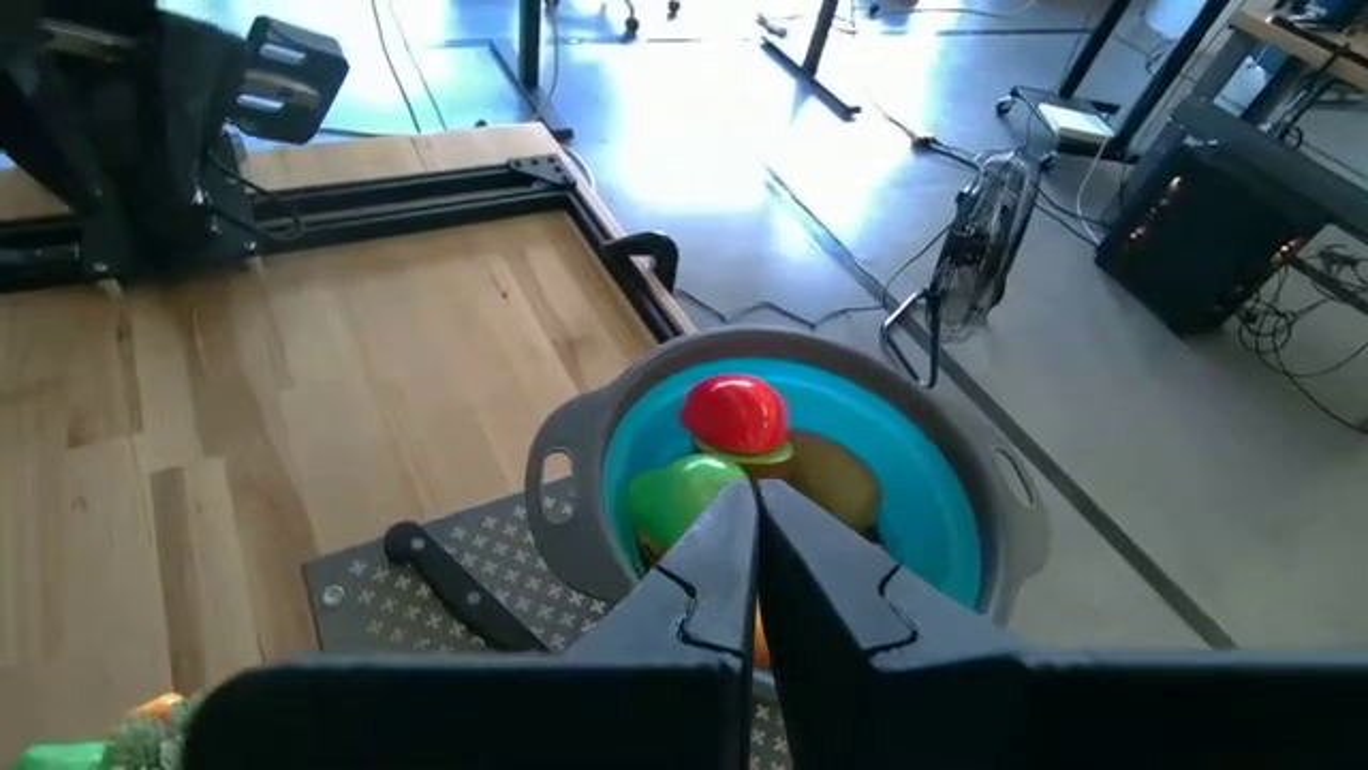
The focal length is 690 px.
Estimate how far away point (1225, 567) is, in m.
1.784
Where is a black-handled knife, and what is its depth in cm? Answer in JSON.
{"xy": [467, 599], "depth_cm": 31.7}
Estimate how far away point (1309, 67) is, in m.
2.429
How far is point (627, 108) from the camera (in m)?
2.798
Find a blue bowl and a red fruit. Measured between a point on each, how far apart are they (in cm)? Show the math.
Blue bowl: pixel (928, 527), depth ~ 35.3 cm
Red fruit: pixel (734, 416), depth ~ 33.7 cm
Difference in the image plane ~ 11.6 cm
Depth difference = 35.3 - 33.7 = 1.6 cm
Distance = sqrt(difference in the image plane**2 + depth difference**2) = sqrt(11.6**2 + 1.6**2) = 11.7 cm
